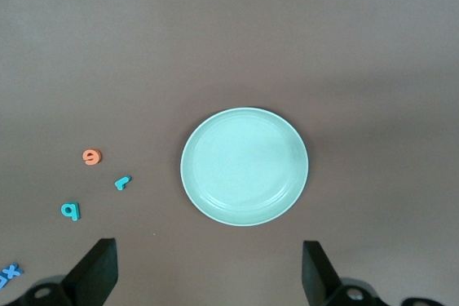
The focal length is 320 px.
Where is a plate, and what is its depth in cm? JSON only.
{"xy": [244, 156], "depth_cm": 50.6}
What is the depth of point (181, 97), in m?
0.48
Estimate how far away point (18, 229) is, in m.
0.54
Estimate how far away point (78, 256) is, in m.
0.56
